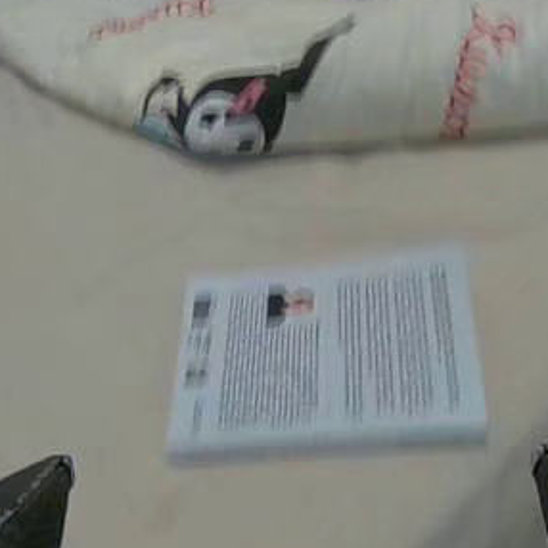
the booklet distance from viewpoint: 52.4 centimeters
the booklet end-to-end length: 19.8 centimeters
